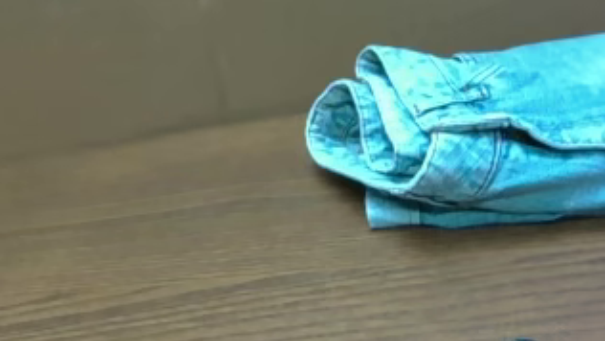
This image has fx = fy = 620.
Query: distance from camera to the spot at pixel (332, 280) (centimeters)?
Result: ~40.6 cm
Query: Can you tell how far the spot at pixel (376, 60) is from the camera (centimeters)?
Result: ~51.8 cm
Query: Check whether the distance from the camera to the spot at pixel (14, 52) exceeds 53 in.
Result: no
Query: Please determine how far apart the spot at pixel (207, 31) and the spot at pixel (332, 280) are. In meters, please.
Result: ~0.302 m
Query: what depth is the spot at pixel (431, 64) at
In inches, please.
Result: ~19.7 in
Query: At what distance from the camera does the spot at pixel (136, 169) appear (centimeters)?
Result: ~58.9 cm
